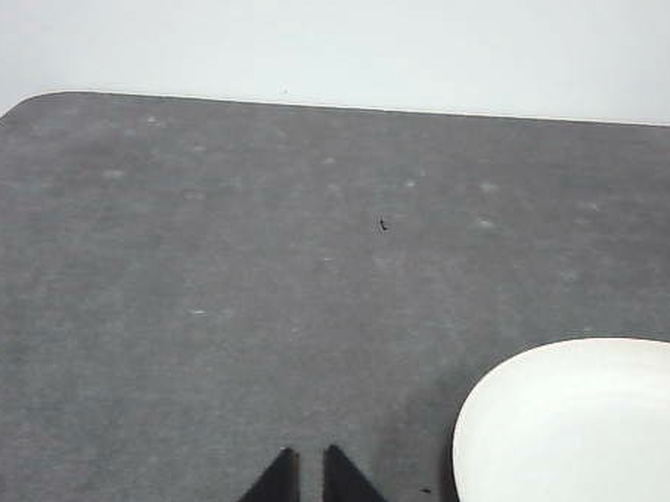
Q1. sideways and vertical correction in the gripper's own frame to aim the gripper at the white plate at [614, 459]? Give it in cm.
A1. 13.1 to the right and 9.5 down

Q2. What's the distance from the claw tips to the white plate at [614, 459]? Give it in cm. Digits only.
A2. 21.9

